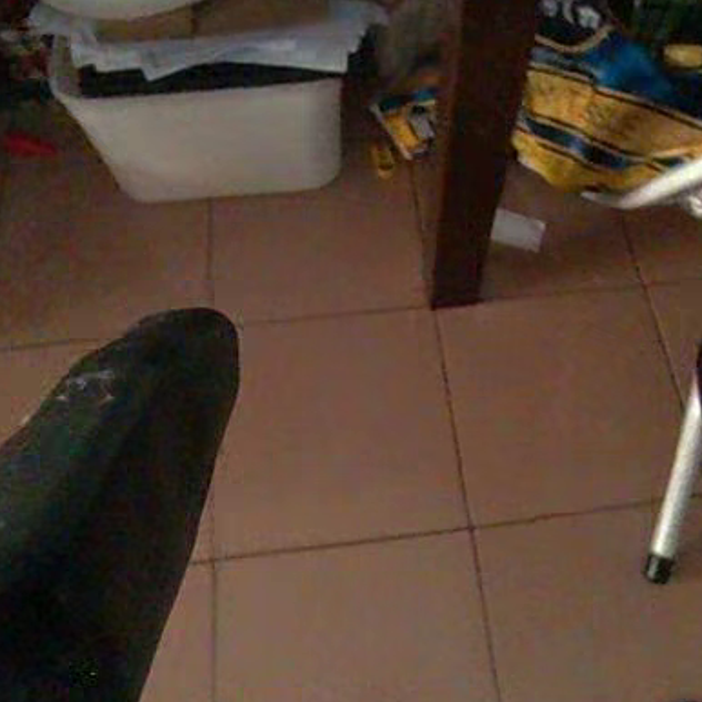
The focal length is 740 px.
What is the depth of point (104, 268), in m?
0.92
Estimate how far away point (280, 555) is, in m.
0.78
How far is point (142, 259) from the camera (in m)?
0.93
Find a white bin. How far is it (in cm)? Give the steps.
Pixel: (233, 140)
Edge pixels: (74, 117), (340, 152)
Size in the image = sqrt((340 - 74)**2 + (152 - 117)**2) = 268 px
Actual size ~ 31.7 cm
Distance = focal length * actual size / size in the image = 740 * 31.7 / 268 = 87.5 cm
